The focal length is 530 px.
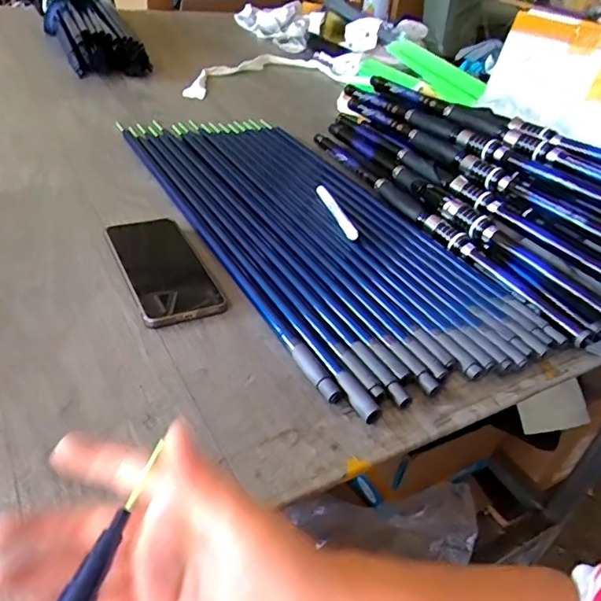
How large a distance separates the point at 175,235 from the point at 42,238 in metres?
0.138

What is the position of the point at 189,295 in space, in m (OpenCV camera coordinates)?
(-0.103, -0.005, 0.494)

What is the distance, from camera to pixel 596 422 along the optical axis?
0.994 metres

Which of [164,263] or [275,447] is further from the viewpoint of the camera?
[164,263]

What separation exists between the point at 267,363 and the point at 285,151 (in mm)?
472

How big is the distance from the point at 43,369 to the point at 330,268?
0.279 meters

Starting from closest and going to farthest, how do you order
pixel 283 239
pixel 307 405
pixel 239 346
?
pixel 307 405, pixel 239 346, pixel 283 239

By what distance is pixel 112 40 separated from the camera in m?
0.996

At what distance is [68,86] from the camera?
36.93 inches

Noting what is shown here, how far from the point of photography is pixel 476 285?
0.565 m

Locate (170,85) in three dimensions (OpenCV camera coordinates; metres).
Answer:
(-0.247, -0.408, 1.013)

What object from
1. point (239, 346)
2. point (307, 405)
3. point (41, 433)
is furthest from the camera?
point (239, 346)

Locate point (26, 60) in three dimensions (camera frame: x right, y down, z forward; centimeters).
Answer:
(-52.1, -45.7, 101.7)

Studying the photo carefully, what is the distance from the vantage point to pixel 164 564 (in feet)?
0.846

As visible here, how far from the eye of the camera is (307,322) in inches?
18.70

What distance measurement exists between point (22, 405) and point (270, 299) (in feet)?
0.716

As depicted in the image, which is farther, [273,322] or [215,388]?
[273,322]

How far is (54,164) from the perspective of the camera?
69.5 centimetres

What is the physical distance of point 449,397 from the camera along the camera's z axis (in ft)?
1.423

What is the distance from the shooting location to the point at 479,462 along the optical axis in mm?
1155

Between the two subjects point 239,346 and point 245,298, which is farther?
point 245,298

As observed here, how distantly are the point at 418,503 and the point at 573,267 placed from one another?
0.572m

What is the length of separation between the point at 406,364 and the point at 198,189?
35.6cm
